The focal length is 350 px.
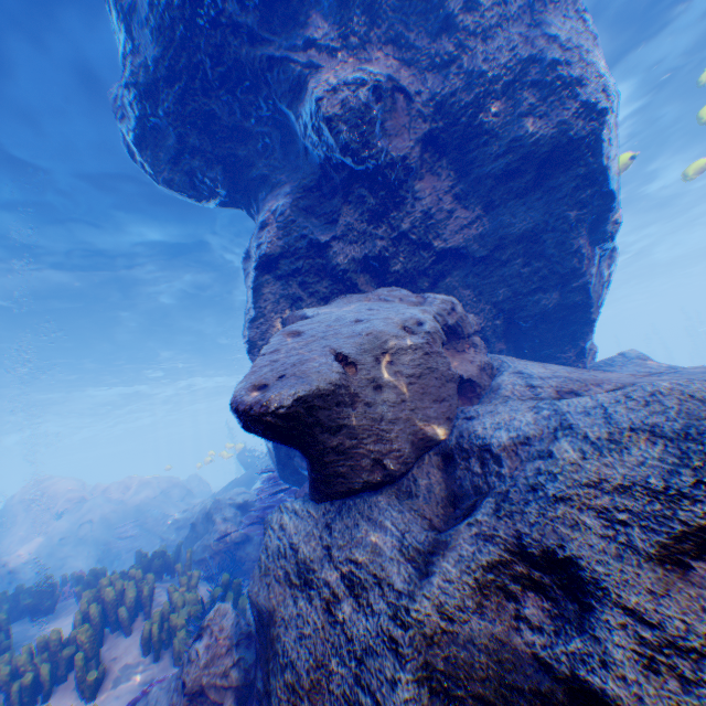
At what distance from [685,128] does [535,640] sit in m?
22.6

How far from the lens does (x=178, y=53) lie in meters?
4.78

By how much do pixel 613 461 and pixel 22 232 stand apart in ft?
54.9

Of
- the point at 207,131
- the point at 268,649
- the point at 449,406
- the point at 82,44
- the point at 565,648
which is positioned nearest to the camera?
the point at 565,648

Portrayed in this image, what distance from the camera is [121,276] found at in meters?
15.8

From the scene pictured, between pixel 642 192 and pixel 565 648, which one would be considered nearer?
pixel 565 648

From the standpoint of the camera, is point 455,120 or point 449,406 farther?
point 455,120

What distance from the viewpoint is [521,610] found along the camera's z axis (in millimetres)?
1869

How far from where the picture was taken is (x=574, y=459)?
6.98ft

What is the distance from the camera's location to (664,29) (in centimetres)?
1056

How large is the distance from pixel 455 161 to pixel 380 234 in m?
1.60

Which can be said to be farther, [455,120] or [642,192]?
[642,192]

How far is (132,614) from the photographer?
19.6 feet

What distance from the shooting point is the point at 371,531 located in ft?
8.53

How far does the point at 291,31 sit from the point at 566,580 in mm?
6832

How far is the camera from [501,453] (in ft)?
8.83

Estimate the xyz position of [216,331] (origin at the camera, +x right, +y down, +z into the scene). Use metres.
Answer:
(-9.61, -1.52, 24.91)

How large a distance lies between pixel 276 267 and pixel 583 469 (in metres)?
4.87

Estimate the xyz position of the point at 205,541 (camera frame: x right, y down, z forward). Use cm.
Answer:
(-355, 453, 851)

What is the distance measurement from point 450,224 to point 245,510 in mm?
8527

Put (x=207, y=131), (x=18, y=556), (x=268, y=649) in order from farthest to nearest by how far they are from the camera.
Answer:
(x=18, y=556)
(x=207, y=131)
(x=268, y=649)

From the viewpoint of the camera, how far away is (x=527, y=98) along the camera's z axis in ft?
15.9

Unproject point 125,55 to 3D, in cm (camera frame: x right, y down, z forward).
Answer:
(-331, -433, 514)
